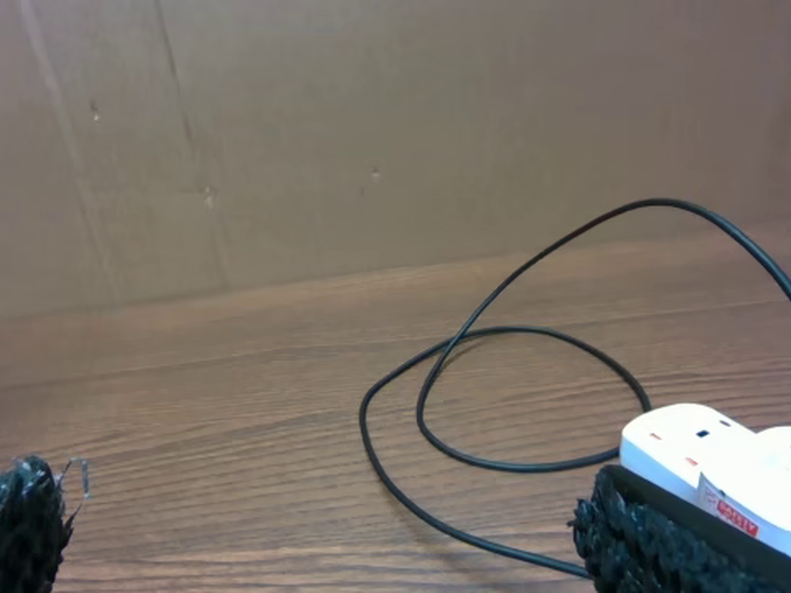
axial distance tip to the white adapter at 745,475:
116 millimetres
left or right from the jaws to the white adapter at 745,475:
right
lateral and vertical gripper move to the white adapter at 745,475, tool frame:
right 188 millimetres and down 105 millimetres
